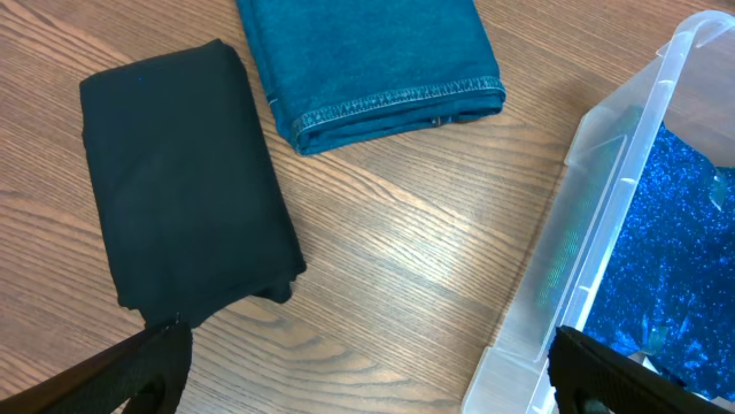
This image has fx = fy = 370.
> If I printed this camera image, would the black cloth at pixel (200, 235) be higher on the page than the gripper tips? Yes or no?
yes
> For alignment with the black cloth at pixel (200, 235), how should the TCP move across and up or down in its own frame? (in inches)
5.4in to the left, 3.2in down
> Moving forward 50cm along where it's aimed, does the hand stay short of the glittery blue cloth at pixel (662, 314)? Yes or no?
no
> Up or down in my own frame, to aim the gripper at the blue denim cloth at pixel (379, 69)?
up
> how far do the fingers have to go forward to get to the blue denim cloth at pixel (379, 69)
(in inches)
10.8in
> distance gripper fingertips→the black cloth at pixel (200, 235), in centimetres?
25.2cm
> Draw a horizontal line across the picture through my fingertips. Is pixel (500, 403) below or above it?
below
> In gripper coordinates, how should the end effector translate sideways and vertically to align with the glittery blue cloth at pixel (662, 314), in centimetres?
28.7cm to the right, 18.0cm down
